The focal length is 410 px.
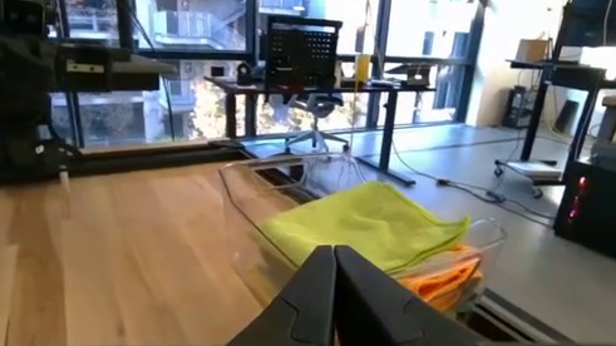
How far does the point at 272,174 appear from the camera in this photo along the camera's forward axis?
0.725 metres

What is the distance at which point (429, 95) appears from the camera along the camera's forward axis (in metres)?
5.234

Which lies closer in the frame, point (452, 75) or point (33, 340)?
point (33, 340)

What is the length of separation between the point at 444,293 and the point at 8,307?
0.373 metres

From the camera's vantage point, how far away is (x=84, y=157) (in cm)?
71.4

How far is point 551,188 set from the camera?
11.888 ft

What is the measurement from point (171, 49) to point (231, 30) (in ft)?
1.830

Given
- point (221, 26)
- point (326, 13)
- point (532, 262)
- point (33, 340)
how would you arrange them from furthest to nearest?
point (326, 13) > point (221, 26) > point (532, 262) > point (33, 340)

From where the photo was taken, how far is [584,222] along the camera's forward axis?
2664mm

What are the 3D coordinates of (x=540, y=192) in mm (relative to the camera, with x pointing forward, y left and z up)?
(3504, -1969, -168)

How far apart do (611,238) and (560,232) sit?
288 mm

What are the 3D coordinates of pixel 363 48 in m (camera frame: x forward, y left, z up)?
(4.456, -0.587, 1.330)

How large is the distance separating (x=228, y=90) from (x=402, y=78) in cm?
154.4

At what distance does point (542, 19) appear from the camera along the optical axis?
469.5cm

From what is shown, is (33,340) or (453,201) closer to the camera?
(33,340)

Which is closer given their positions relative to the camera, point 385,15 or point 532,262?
point 532,262

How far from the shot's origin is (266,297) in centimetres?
39.0

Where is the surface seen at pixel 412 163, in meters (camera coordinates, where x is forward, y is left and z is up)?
(4.030, -1.013, 0.087)

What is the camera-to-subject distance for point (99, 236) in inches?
19.03

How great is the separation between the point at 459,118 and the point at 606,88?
95.05 inches

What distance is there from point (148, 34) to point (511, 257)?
10.426 feet

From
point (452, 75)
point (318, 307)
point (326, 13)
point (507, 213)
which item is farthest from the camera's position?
point (452, 75)

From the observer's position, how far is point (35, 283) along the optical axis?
38.4 cm
